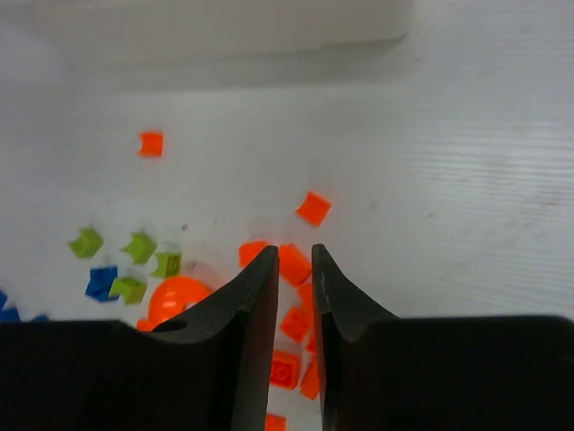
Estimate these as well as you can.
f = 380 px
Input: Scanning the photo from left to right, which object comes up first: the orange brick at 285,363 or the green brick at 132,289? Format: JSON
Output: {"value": "the green brick"}
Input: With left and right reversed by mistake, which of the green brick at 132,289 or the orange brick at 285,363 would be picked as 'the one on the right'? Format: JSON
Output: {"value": "the green brick"}
